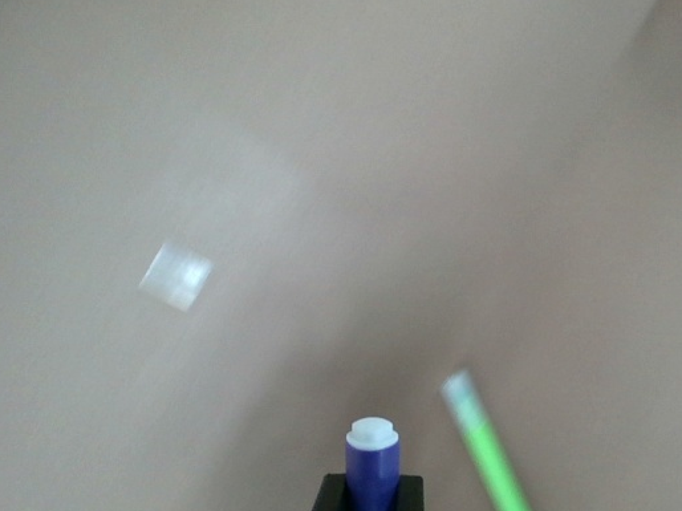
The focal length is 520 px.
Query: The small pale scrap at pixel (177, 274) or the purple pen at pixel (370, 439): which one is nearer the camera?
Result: In the comparison between the small pale scrap at pixel (177, 274) and the purple pen at pixel (370, 439), the closer to the camera is the purple pen.
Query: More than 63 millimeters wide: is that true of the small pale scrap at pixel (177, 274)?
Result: no
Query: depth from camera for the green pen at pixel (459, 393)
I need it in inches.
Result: Measured from the camera, the green pen at pixel (459, 393) is 13.2 inches away.
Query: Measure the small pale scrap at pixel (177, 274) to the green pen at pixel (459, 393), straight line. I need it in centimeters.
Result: The distance from the small pale scrap at pixel (177, 274) to the green pen at pixel (459, 393) is 18.7 centimeters.
